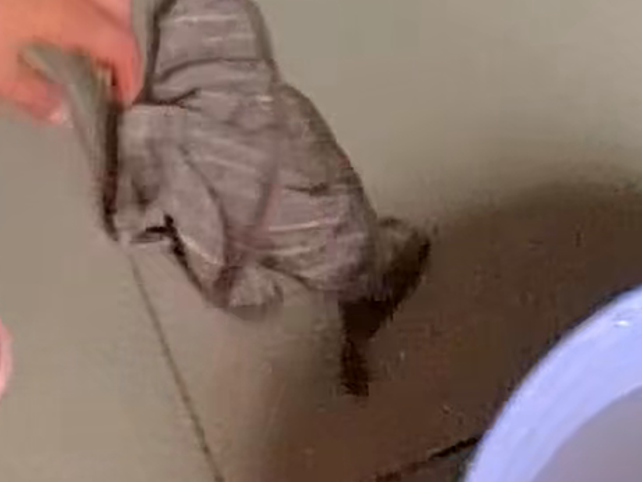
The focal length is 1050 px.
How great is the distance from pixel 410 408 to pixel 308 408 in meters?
0.051

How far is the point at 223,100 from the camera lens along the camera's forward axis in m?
0.575

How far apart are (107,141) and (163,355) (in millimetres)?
118

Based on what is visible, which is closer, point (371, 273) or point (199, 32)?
point (371, 273)

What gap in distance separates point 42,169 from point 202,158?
0.290ft

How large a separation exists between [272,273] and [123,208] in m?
0.085

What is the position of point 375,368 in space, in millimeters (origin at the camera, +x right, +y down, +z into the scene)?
(28, 65, 533)

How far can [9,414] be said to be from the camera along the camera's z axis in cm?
53.3

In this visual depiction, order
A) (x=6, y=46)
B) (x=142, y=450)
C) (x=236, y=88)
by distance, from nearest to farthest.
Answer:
(x=6, y=46), (x=142, y=450), (x=236, y=88)

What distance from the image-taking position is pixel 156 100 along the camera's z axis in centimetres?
57.2

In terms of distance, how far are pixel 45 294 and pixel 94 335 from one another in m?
0.034

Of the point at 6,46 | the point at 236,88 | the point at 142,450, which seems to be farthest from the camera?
the point at 236,88

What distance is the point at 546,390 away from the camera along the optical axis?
0.416 metres

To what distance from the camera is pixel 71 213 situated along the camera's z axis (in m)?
0.558

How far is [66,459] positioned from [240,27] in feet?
0.839

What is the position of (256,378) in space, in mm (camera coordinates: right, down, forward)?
(-32, 69, 529)

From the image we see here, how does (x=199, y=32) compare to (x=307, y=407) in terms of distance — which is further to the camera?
(x=199, y=32)

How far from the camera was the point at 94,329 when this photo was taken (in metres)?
0.547

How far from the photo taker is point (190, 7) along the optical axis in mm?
599

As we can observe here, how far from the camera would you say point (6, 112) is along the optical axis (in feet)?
1.828

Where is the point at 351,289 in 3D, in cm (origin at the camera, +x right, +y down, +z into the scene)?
(1.6, 2.5, 54.0)

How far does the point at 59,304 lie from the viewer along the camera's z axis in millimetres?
550

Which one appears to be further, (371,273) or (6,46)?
(371,273)
